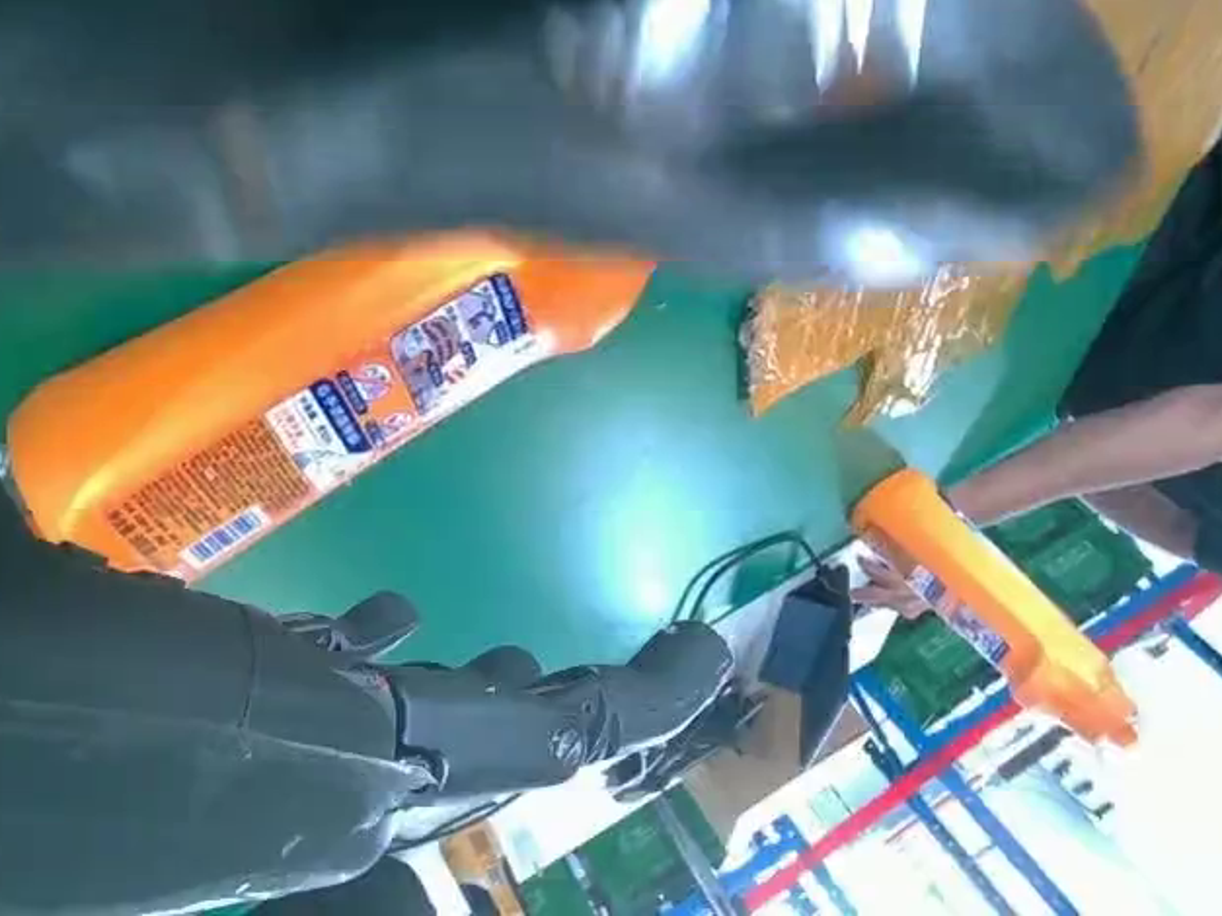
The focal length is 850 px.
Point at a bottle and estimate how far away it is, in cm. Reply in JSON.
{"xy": [989, 603], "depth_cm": 68.8}
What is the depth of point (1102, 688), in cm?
64.1
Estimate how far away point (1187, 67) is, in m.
0.530
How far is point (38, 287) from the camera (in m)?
0.278
